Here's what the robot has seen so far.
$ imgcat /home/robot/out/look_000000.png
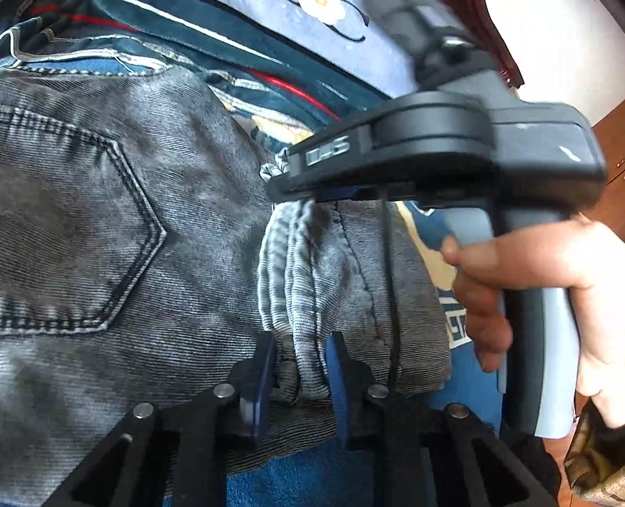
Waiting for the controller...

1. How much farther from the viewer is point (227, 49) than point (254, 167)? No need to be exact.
Looks like 5 centimeters.
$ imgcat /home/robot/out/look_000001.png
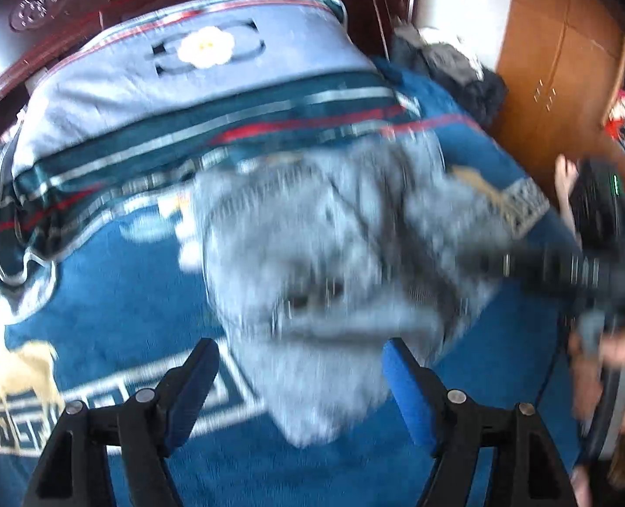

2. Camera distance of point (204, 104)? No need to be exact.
31 centimeters from the camera.
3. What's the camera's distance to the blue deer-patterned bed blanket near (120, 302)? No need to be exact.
20 centimeters.
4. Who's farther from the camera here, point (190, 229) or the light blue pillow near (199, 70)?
I think the light blue pillow near (199, 70).
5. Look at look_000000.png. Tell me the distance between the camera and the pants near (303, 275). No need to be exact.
Approximately 14 centimeters.
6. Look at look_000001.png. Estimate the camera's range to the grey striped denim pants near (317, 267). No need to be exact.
I'd say 19 centimeters.
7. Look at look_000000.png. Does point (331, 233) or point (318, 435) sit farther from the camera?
Point (331, 233), by depth.
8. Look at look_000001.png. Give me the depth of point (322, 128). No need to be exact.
Roughly 35 centimeters.
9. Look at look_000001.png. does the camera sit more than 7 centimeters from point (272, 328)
Yes.
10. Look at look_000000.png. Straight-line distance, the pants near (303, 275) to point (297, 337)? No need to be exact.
I'd say 3 centimeters.
